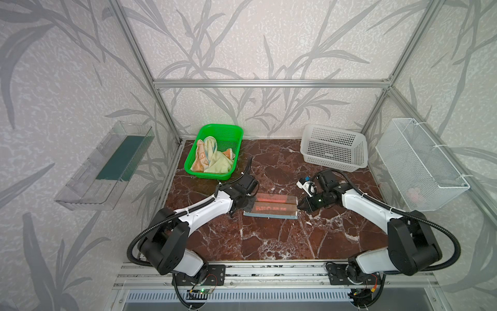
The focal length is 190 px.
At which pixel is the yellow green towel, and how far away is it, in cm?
(218, 162), 103.8 cm
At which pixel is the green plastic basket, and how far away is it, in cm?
(213, 154), 106.6 cm
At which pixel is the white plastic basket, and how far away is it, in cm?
(346, 150), 117.5 cm
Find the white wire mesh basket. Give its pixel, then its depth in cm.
(421, 183), 78.7 cm
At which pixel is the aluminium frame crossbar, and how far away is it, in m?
(259, 83), 0.967 m
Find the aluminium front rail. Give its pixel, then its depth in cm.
(236, 274), 76.7 cm
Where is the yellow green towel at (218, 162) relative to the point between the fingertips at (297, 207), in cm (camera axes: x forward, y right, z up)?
17.4, -39.7, 19.7
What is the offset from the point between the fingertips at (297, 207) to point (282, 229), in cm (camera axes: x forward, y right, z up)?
1.2, -6.9, -10.4
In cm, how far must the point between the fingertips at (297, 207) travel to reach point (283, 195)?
13.0
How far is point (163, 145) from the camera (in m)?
1.118
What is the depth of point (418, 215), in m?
0.460
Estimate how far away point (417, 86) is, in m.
0.835
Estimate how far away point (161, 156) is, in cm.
109.3
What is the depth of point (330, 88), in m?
1.022
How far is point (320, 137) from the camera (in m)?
1.207
